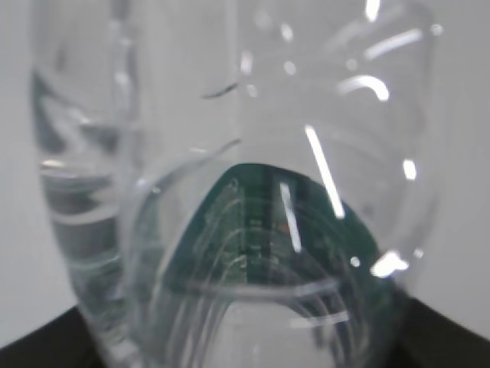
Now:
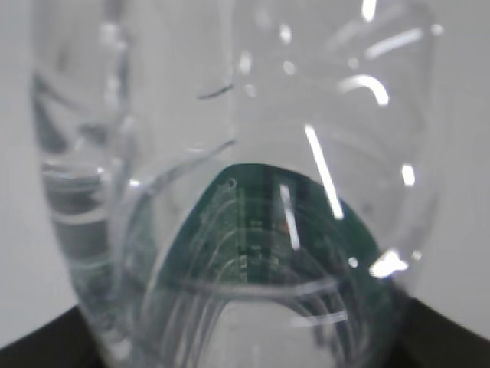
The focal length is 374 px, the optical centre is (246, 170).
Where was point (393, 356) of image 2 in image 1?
on the gripper
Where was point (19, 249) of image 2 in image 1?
[21, 248]
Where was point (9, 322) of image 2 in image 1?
[13, 320]
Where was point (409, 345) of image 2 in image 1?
on the gripper
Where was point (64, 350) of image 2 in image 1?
on the gripper
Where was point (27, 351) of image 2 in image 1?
on the gripper
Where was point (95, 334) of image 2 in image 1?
on the gripper
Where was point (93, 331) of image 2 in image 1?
on the gripper
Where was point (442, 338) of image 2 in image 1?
on the gripper
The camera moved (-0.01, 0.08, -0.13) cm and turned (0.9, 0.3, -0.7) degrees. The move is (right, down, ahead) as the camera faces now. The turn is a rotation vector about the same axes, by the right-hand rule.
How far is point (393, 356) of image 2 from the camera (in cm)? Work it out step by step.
Match in image 1: it moves with the camera, so can't triangulate
Depth by eye ~ 6.4 cm
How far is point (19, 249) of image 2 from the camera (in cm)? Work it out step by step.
Match in image 1: (21, 248)
Lens distortion: small
Corrected for the turn = (21, 248) rotated by (-0.9, -0.3, 0.7) degrees = (17, 252)
Shift in y = 252 - 249 = 3 px, too small to triangulate
Depth by eye ~ 15.4 cm
